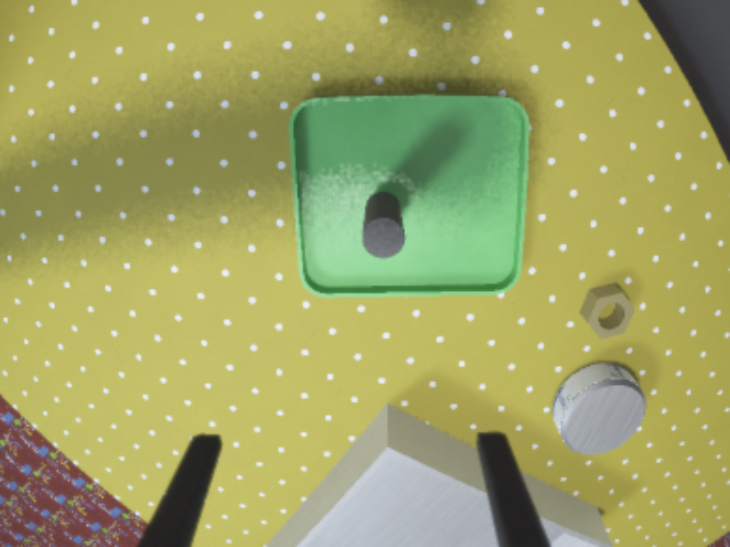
Query: to get to pixel (236, 68), which way does the gripper go and how far on each axis
[centimetres]
Result: 9.3 cm left, 8.4 cm up and 28.6 cm forward
Query: Verify: TCP axis passes within 3 cm of the cylinder near (382, 226). Return a boolean.
Result: true
Query: How far from the tips of my gripper is the can near (599, 408)? [centimetres]
Result: 36.3 cm
Query: Before grasping pixel (490, 40), what lateral and vertical alignment move is needed? [centimetres]
Result: 8.9 cm right and 10.4 cm up
Query: How distant is the tray near (433, 179) from the gripper fingertips? [centimetres]
Result: 28.3 cm
Query: Which side of the fingers is the nut on, and how far over? [centimetres]
Result: 21.2 cm right
